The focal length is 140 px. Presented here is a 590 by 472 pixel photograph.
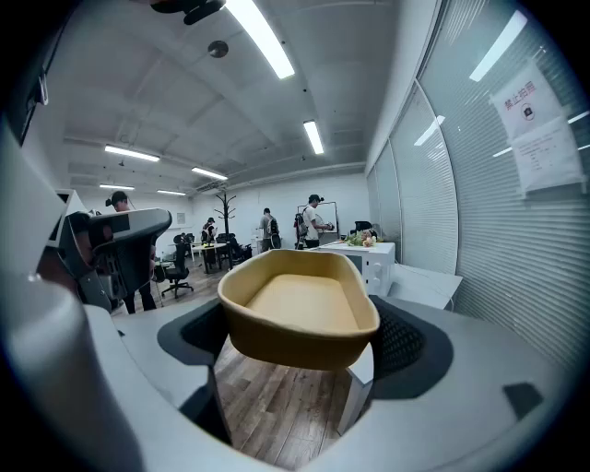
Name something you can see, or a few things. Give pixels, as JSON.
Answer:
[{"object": "container", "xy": [300, 309]}]

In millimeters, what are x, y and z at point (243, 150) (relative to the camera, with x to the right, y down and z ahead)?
(-1775, -2839, 4201)

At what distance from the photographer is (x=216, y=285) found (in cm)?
285.7

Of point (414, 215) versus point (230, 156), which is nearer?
point (414, 215)

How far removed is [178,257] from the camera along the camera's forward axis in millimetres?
2447

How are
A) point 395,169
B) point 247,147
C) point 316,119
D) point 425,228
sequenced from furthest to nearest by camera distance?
point 247,147, point 316,119, point 395,169, point 425,228

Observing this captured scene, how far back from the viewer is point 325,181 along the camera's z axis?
4393 mm

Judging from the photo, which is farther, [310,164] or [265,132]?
[310,164]

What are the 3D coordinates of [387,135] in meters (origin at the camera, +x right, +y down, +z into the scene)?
(1.418, -1.523, 1.653)

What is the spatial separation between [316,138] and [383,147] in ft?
4.375

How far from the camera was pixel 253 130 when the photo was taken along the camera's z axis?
3.260 meters

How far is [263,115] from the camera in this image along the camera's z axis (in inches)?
107.06

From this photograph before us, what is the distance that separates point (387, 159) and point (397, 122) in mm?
756

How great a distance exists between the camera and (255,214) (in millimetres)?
5420

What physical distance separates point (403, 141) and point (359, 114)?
207.2cm

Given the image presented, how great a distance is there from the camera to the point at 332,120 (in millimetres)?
2881

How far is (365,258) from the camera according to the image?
70.0 cm

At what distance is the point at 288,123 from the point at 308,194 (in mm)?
2254
